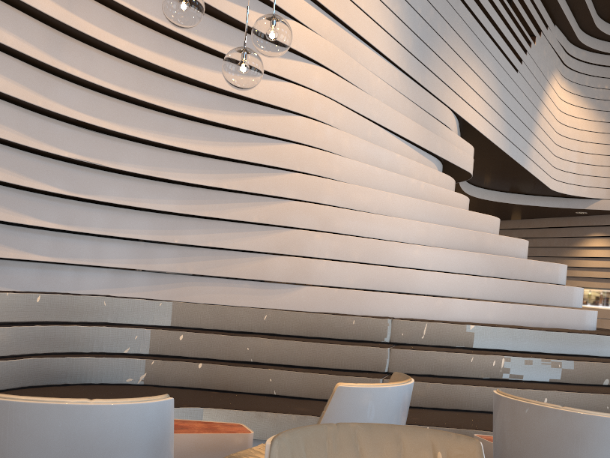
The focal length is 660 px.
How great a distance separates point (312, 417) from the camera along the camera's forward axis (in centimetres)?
358

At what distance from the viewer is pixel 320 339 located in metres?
4.31

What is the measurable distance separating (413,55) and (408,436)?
4.57 meters

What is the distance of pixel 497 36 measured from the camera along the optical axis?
761 centimetres

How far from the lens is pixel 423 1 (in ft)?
18.9

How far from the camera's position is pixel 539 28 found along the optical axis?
9.34 metres

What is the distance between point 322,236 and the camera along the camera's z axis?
14.3ft

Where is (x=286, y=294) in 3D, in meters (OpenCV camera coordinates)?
(-0.12, 0.43, 4.29)

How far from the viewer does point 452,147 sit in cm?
631

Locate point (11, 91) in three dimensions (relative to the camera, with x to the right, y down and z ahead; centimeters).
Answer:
(-130, -60, 302)

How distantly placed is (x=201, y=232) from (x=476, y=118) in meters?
4.07

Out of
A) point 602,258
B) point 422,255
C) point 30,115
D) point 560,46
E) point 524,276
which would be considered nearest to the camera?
point 30,115

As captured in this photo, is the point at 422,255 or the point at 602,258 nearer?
the point at 422,255

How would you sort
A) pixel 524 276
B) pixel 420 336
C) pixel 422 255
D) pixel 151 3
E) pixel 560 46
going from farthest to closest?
pixel 560 46 > pixel 524 276 > pixel 422 255 > pixel 420 336 > pixel 151 3

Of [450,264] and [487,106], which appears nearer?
[450,264]

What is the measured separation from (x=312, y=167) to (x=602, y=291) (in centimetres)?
959

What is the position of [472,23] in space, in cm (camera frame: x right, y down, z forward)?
(169, -206, 686)

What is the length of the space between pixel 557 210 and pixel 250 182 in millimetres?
8594

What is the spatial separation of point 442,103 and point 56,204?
3933 millimetres

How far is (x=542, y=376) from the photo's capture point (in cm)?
439

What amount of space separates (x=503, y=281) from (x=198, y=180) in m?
2.46

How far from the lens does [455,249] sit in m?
5.05

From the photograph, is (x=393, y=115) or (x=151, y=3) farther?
(x=393, y=115)
